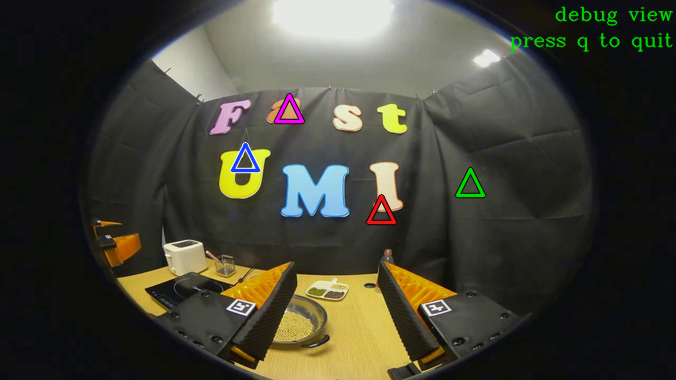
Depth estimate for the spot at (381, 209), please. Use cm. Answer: 90.1 cm
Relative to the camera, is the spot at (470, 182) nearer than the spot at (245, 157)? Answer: yes
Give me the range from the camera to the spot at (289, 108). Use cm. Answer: 101.9 cm
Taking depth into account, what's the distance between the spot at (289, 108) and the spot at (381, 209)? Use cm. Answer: 97.4 cm
